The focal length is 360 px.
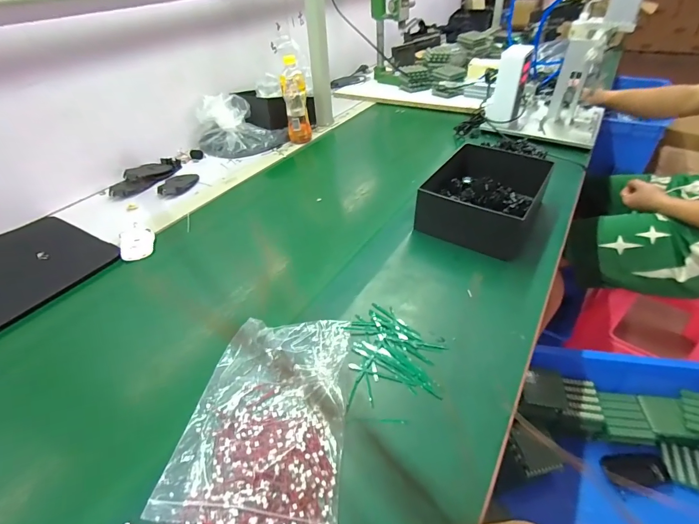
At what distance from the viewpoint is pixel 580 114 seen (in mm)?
982

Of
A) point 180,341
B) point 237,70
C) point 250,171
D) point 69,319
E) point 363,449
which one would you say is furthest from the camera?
point 237,70

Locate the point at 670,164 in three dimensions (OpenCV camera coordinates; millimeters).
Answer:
(1396, -425, 1572)

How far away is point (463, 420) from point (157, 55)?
51.67 inches

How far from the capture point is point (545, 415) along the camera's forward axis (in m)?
0.723

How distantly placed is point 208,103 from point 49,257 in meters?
0.590

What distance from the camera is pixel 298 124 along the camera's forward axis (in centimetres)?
102.5

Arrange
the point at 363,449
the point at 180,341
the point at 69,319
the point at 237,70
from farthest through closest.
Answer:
the point at 237,70, the point at 180,341, the point at 69,319, the point at 363,449

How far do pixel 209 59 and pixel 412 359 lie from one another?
1198mm

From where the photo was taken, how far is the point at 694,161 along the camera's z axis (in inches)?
61.15

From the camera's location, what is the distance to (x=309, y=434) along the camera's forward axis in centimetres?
39.0

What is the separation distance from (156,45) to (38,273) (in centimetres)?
82.0

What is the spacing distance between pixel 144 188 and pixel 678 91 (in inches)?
58.11

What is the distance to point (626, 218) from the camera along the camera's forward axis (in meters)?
0.932

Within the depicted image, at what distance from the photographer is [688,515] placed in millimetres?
641

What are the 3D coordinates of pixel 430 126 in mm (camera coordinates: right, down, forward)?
(272, -452, 1210)

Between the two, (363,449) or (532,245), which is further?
(532,245)

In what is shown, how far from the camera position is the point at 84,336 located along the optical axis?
2.144 feet

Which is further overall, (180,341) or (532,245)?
(180,341)

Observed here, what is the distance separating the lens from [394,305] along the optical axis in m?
0.548

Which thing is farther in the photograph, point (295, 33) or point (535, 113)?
point (295, 33)

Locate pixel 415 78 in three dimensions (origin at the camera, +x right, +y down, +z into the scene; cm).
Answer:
(24.1, -66.8, 131.5)

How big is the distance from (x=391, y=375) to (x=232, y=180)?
650mm
